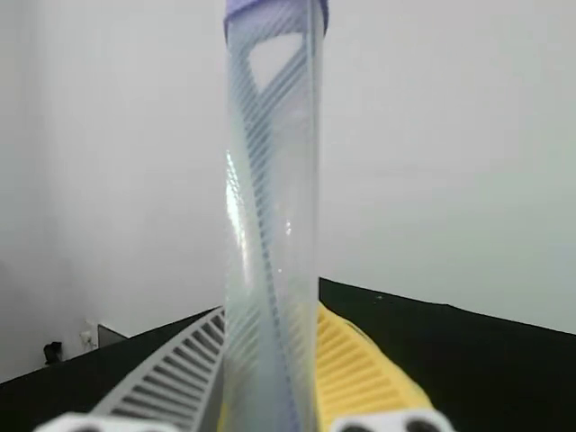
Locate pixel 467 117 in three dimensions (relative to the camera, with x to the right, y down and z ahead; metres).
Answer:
(0.234, -0.116, 0.508)

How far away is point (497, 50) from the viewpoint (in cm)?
47.9

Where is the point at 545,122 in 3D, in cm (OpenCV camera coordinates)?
(30.1, -10.0, 46.2)

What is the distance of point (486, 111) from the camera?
1.623 ft

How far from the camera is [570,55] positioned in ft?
1.441

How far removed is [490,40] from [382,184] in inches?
8.56

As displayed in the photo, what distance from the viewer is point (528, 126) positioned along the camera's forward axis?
472mm

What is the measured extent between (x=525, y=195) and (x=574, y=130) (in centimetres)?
8.6

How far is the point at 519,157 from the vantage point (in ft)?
1.580

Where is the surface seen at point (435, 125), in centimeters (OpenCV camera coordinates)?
(20.3, -11.2, 53.3)

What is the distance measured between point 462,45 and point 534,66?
8.4cm

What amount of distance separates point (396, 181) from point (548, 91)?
20.2cm

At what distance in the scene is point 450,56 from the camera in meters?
0.508

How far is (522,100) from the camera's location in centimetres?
47.2

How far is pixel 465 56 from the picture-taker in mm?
499

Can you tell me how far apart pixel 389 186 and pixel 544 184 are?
0.185 metres

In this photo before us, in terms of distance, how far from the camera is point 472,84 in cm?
49.9
